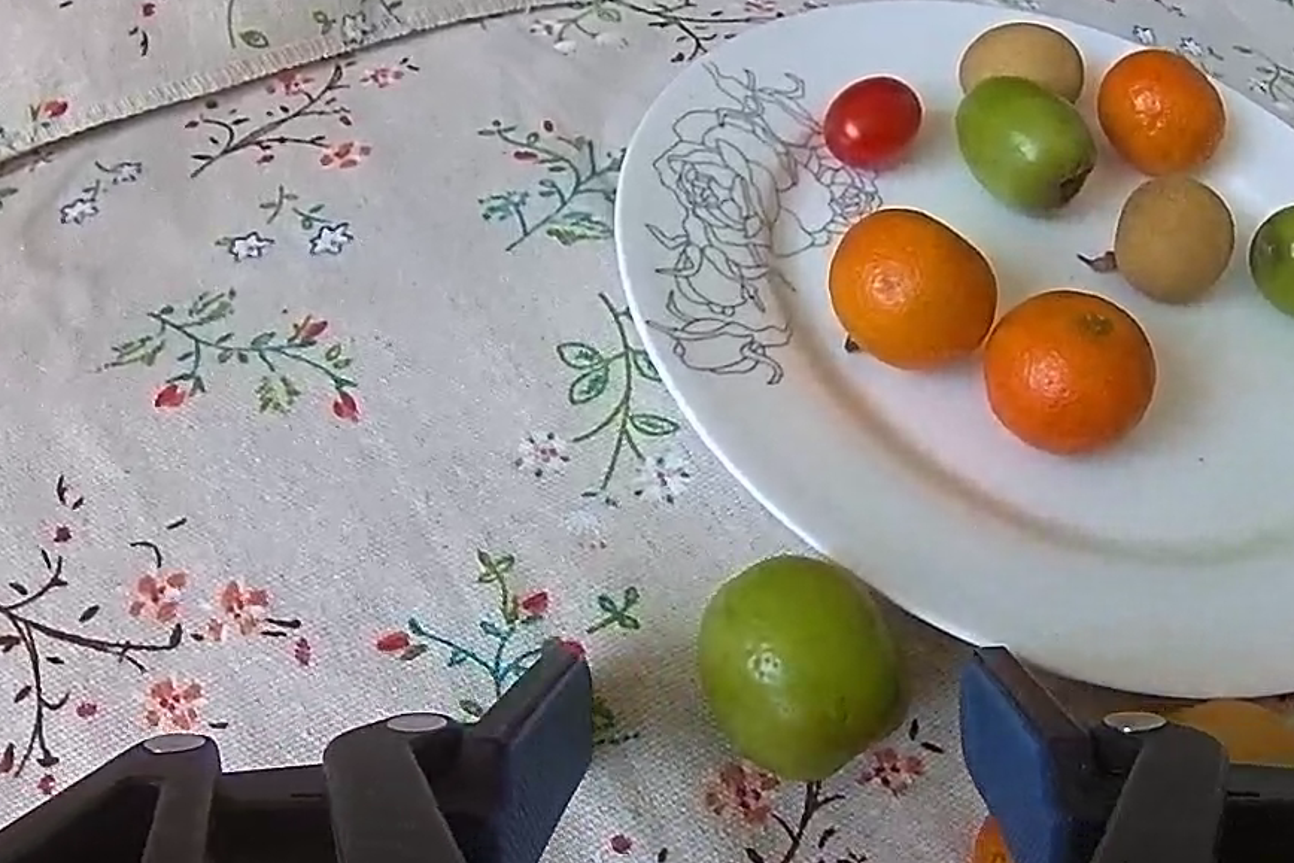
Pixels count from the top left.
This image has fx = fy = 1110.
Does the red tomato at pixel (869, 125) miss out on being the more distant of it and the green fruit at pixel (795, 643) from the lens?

no

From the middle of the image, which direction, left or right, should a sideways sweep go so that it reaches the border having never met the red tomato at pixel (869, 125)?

left

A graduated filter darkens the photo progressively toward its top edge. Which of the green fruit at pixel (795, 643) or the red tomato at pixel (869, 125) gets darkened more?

the red tomato

